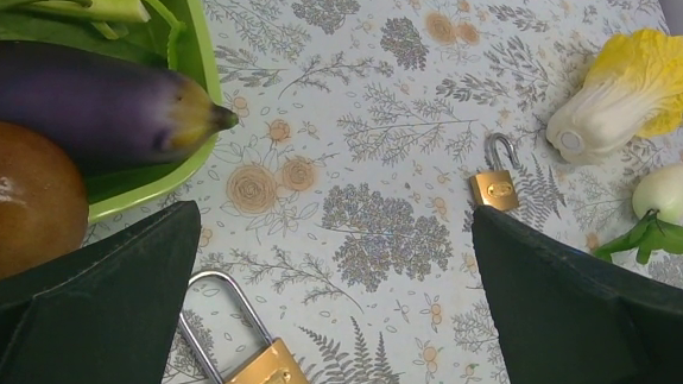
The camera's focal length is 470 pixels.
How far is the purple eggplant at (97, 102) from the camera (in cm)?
23.9
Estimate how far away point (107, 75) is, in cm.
23.0
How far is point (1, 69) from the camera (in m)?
0.218
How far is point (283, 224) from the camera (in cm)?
36.0
